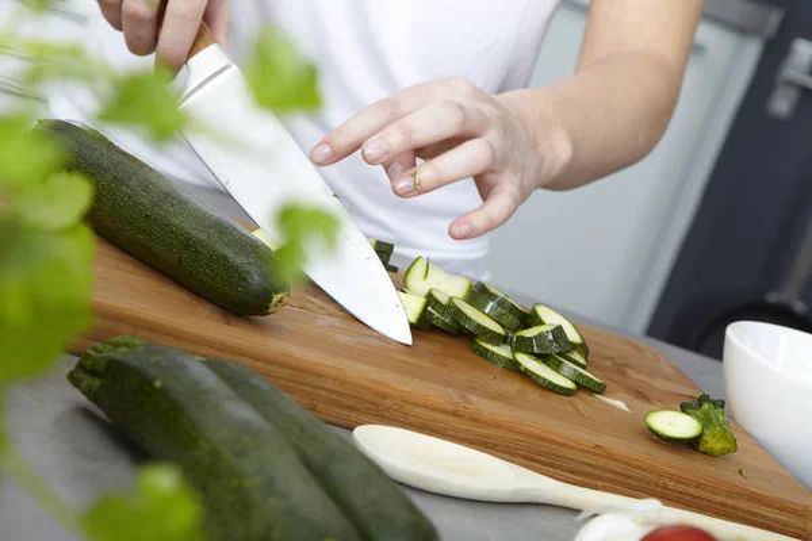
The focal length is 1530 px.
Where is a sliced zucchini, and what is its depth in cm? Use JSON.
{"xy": [433, 279], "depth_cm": 96.6}
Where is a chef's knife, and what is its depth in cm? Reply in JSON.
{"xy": [280, 184], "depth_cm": 89.3}
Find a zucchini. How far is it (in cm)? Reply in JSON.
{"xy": [171, 226], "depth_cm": 82.1}
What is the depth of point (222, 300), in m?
0.803
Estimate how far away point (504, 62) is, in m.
1.184
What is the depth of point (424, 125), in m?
0.847
